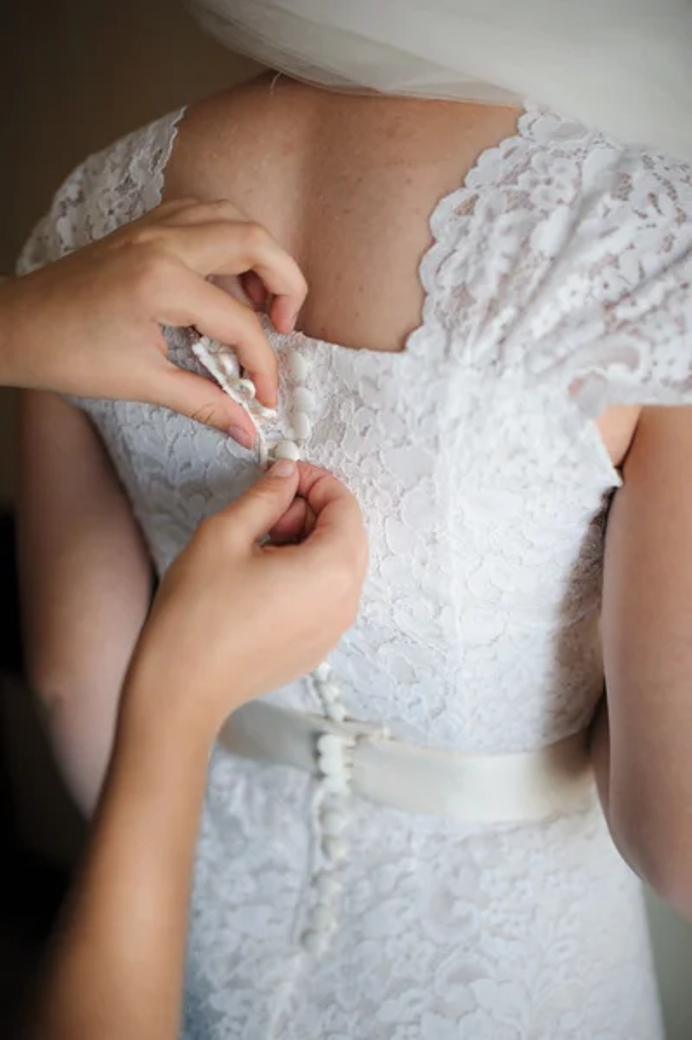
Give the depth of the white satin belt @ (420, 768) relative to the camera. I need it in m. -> Close to 1.025 metres.
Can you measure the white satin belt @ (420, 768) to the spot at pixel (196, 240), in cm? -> Approximately 38.6 centimetres.
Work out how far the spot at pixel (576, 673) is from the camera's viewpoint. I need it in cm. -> About 100.3 centimetres.
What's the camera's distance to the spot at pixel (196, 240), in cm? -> Its depth is about 85.5 centimetres.
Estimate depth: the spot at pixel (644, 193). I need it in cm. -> Depth: 84.3 centimetres.
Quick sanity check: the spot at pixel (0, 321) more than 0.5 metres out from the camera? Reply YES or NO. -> YES
